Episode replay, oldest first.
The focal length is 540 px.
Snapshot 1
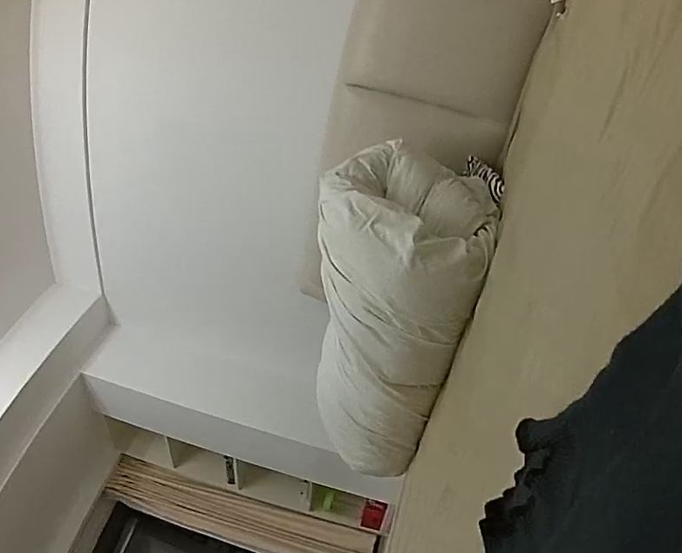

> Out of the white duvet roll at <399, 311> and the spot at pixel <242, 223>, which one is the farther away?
The spot at pixel <242, 223>.
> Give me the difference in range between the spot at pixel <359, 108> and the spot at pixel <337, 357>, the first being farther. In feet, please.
1.1 ft.
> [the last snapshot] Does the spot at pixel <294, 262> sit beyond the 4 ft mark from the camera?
Yes.
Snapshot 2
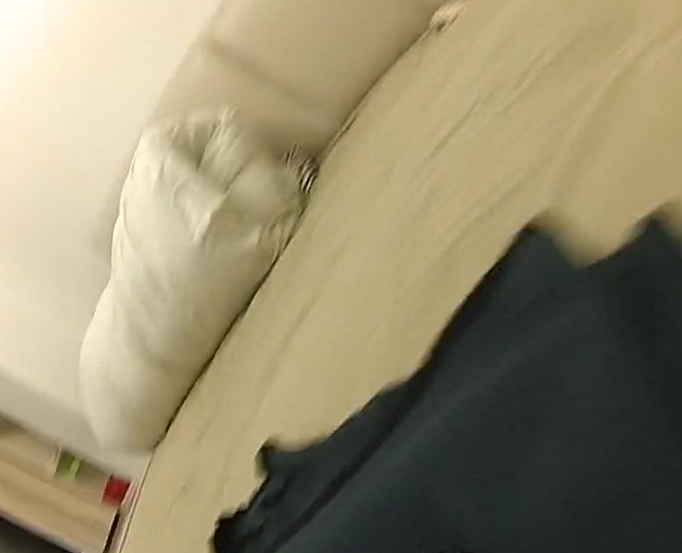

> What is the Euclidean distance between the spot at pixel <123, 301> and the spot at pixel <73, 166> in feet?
3.5 ft.
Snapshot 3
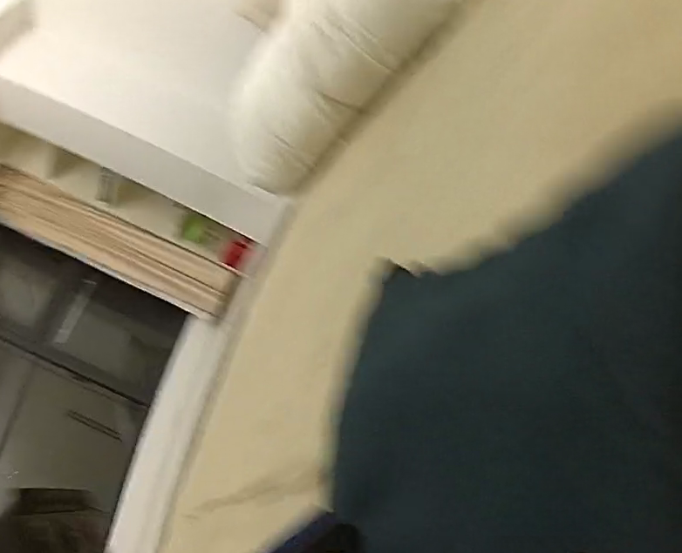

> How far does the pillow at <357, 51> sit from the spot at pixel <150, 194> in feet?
5.9 ft.
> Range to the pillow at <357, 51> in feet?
3.6 ft.
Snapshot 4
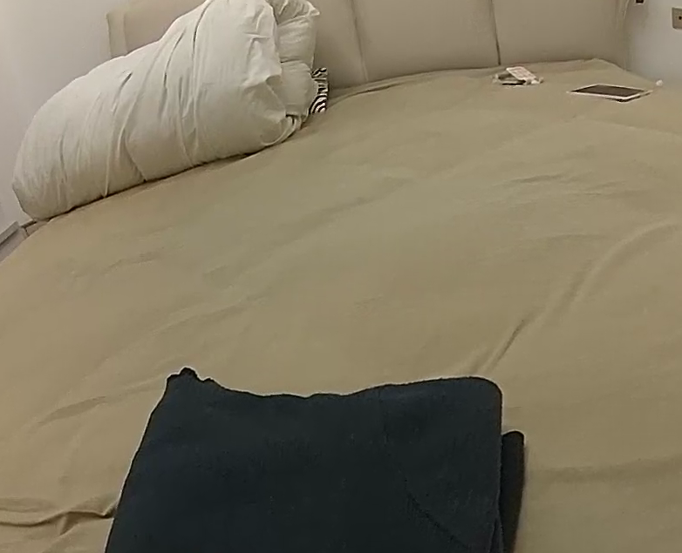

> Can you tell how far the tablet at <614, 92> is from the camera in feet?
3.5 ft.
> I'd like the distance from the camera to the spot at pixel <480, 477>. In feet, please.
0.8 ft.
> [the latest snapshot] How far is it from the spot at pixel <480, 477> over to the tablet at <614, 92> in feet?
3.7 ft.
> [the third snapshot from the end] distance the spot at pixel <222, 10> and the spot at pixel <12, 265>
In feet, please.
4.6 ft.
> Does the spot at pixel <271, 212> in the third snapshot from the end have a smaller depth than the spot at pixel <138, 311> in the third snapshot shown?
Yes.
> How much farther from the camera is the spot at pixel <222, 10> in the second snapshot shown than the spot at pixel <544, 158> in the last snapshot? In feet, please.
2.5 ft.
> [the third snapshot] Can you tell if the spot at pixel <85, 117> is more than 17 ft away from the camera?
No.
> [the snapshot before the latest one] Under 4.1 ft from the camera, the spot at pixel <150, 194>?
No.
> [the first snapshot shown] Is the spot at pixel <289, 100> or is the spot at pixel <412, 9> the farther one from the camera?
The spot at pixel <289, 100>.
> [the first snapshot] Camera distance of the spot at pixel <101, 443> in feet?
9.0 ft.
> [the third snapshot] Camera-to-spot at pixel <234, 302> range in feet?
8.7 ft.
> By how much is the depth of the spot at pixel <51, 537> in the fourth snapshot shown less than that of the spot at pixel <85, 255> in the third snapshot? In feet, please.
7.3 ft.
